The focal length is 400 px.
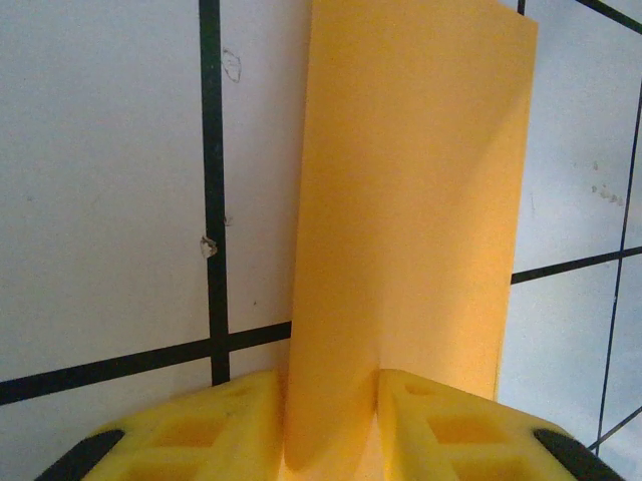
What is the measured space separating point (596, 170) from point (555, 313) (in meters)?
0.062

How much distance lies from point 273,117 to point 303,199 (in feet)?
0.061

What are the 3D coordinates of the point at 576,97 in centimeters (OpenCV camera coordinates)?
(9.7, -5.5, 14.8)

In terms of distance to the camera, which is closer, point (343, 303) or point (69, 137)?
point (69, 137)

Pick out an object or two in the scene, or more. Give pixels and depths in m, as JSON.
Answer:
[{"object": "paper", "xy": [411, 200], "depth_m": 0.104}]

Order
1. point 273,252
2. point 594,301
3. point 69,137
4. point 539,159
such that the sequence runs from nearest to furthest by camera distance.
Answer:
point 69,137 → point 273,252 → point 539,159 → point 594,301

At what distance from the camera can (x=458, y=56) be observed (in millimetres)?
109

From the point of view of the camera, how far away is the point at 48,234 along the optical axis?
64mm

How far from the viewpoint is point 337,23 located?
0.086 meters

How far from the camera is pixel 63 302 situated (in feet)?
0.218

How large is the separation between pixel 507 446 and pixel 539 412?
5.13 inches

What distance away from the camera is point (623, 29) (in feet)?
0.527

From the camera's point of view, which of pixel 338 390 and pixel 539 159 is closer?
pixel 338 390

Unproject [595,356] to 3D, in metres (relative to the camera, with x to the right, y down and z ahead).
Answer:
(0.133, 0.055, 0.190)

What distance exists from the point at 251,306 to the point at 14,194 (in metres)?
0.046

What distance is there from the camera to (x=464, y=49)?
0.362 feet

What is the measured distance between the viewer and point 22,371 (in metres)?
0.064

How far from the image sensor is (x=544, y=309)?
0.512 ft
